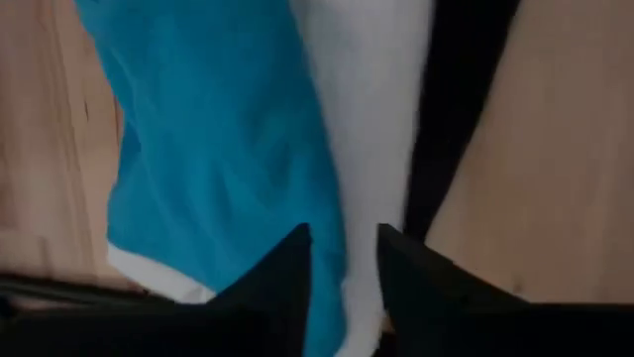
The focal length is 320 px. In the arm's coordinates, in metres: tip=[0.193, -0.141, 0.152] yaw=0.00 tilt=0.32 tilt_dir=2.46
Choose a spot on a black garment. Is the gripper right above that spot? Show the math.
Black garment: pixel (472, 23)
Where the gripper would land: (381, 175)
Offset right in the image ≈ 0.061 m
Offset up in the image ≈ 0.109 m
Image right, in the arm's axes = (cos(yaw), sin(yaw)) = (cos(0.00), sin(0.00)) = (1.000, 0.000)
Image up, in the arm's axes = (-sin(yaw), cos(yaw)) = (0.000, 1.000)
Move = offset right × image right + offset up × image up = 0.061 × (1.000, 0.000) + 0.109 × (0.000, 1.000) = (0.061, 0.109) m
Goal = tip + move = (0.193, -0.141) + (0.061, 0.109) = (0.254, -0.032) m
Length of the move = √(0.061² + 0.109²) = 0.125 m
Lined up (within 0.02 m)? 0.125 ≥ 0.02, so no
